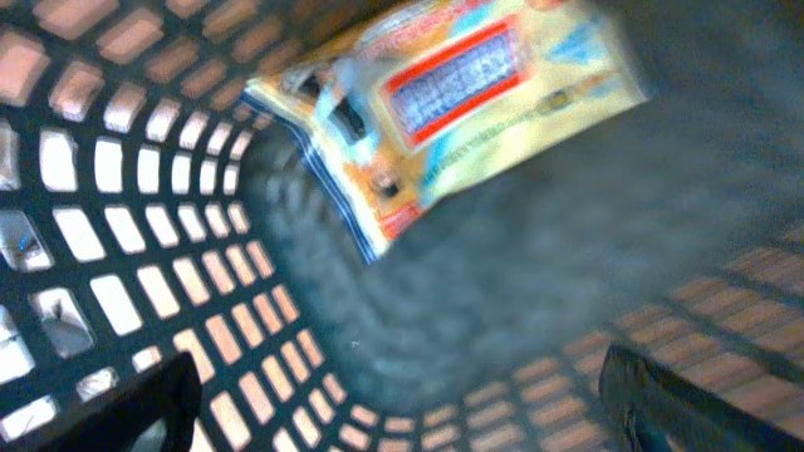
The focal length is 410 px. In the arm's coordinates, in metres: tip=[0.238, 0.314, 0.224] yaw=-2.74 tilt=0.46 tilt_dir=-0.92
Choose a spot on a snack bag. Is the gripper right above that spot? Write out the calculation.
Snack bag: pixel (461, 82)
Spot straight below the gripper: (436, 272)
Offset right in the image ≈ 0.016 m
Offset up in the image ≈ 0.119 m
Image right, in the arm's axes = (cos(yaw), sin(yaw)) = (cos(-2.74), sin(-2.74)) = (-0.920, -0.391)
Image up, in the arm's axes = (-sin(yaw), cos(yaw)) = (0.391, -0.920)
Move = offset right * image right + offset up * image up = 0.016 * (-0.920, -0.391) + 0.119 * (0.391, -0.920) = (0.032, -0.116) m
Goal = tip + move = (0.238, 0.314) + (0.032, -0.116) = (0.270, 0.198) m
Length of the move = sqrt(0.032^2 + (-0.116)^2) = 0.120 m
Lined up (within 0.02 m)? 0.120 >= 0.02, so no
